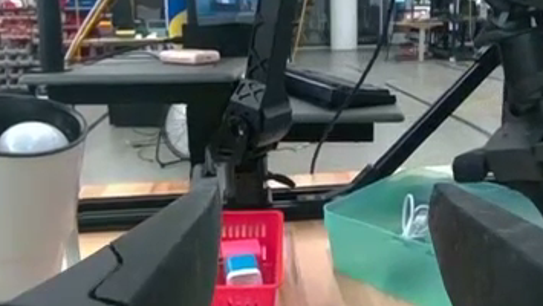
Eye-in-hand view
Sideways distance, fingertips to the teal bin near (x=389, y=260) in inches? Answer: Right by 3.4 in.
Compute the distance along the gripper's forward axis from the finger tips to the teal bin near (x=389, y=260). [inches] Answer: 11.2 in.
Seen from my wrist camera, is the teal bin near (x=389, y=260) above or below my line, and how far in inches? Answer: Down by 8.7 in.
